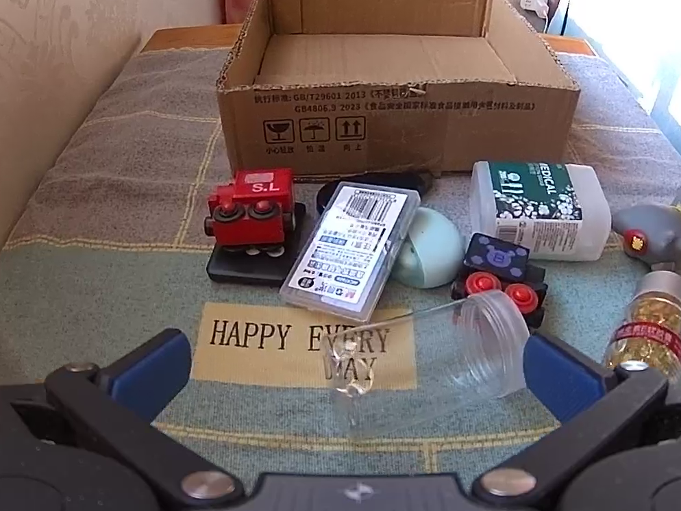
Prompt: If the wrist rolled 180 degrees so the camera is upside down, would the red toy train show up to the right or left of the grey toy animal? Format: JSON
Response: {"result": "right"}

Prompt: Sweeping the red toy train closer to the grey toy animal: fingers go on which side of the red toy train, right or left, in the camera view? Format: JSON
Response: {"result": "left"}

